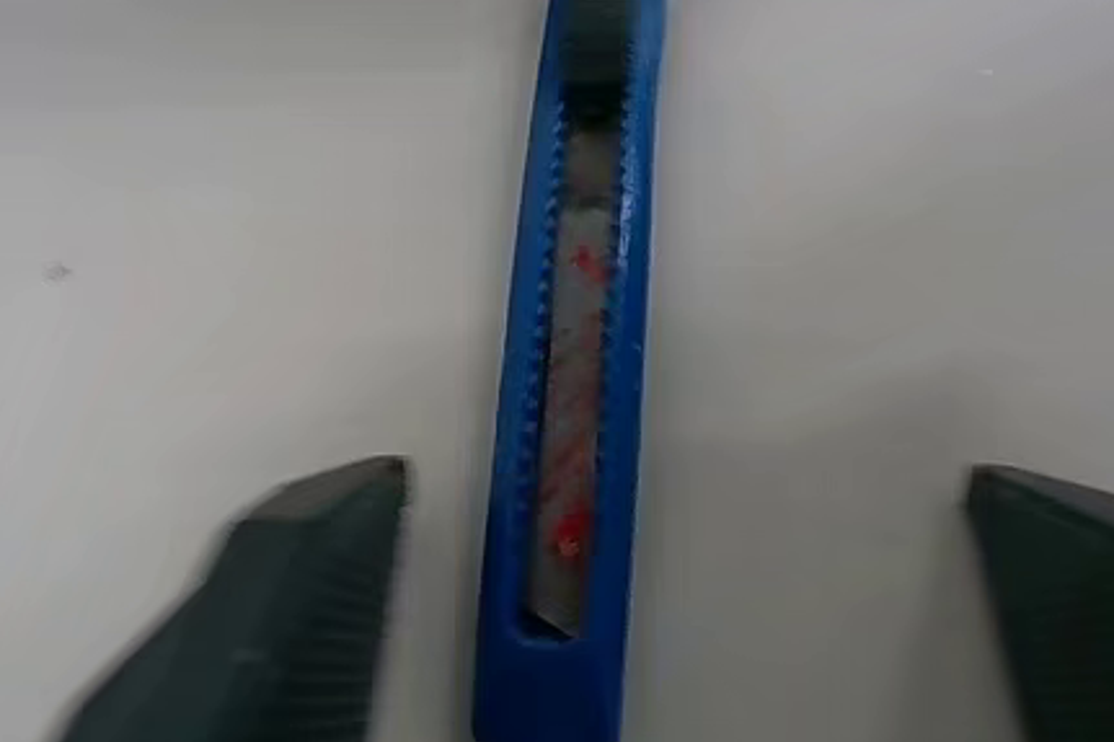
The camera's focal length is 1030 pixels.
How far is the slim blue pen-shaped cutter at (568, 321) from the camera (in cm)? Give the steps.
True size ≈ 1.5 cm
Opposite edges: (506, 317), (645, 327)
Apparent size = sqrt((645 - 506)^2 + (327 - 317)^2) = 139 px
Distance = focal length * true size / apparent size = 1030 * 1.5 / 139 = 11.1 cm
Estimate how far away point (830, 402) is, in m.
0.11
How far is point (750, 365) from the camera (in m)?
0.11
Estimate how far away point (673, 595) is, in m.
0.10
